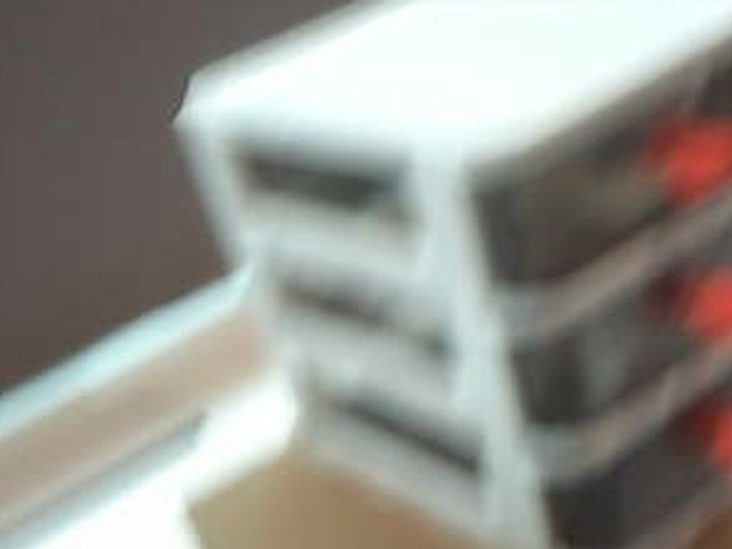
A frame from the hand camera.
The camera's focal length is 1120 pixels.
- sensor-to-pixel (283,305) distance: 0.425 meters
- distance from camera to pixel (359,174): 0.330 meters
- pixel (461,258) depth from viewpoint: 0.302 meters
